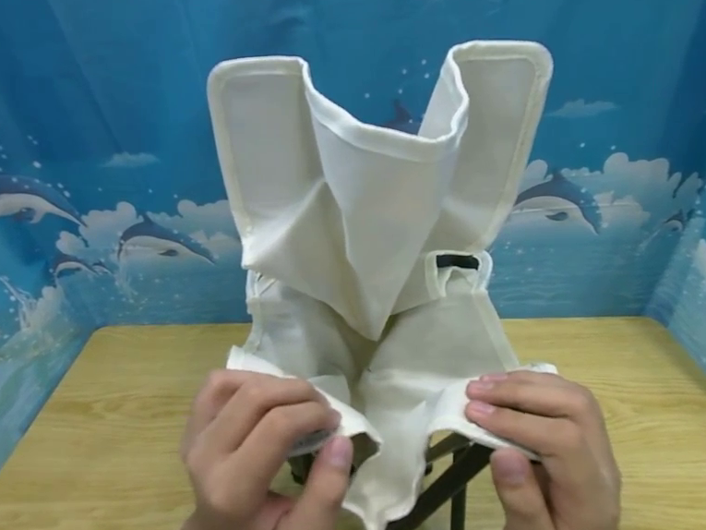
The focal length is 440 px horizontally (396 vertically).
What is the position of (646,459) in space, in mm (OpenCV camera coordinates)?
(364, 269, 567)

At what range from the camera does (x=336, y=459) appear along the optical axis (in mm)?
217

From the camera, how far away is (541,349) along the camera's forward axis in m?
0.731

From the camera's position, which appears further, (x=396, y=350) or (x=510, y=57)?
(x=396, y=350)

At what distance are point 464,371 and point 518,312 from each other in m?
0.466

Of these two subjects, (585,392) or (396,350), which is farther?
(396,350)

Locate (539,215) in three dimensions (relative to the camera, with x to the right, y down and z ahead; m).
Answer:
(0.272, -0.080, 0.671)

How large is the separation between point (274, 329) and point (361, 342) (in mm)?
94

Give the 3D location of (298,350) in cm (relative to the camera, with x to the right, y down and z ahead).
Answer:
(-4.4, 7.7, 34.9)

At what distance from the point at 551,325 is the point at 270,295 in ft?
1.979

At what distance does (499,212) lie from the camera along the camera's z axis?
1.032 feet

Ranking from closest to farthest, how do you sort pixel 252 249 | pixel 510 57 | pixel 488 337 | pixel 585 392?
pixel 585 392
pixel 510 57
pixel 252 249
pixel 488 337

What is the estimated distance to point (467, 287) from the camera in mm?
333

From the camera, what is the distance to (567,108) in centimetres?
56.8

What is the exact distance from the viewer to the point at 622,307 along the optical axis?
2.671ft

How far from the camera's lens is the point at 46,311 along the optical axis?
62.0 centimetres

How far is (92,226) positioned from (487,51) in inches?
24.66

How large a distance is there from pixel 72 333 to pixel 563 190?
2.651 feet

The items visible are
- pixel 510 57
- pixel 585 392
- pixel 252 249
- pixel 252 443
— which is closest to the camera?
pixel 252 443

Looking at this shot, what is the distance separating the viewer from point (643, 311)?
0.832 meters

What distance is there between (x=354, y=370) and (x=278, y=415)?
22.4 centimetres

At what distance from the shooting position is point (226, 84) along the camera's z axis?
0.842 ft
